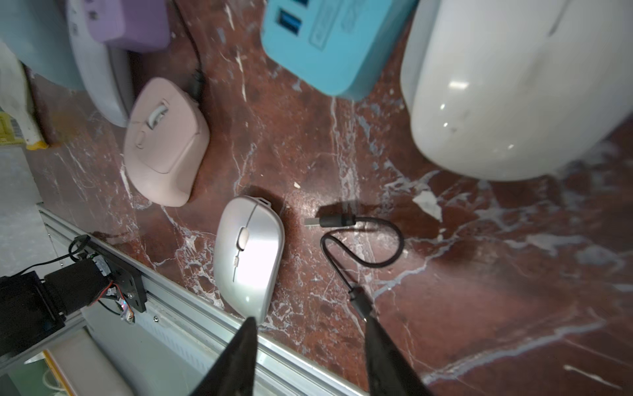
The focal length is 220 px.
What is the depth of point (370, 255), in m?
0.139
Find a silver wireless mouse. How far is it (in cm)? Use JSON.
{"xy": [250, 254], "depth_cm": 15.8}
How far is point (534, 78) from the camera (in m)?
0.061
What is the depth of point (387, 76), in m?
0.107
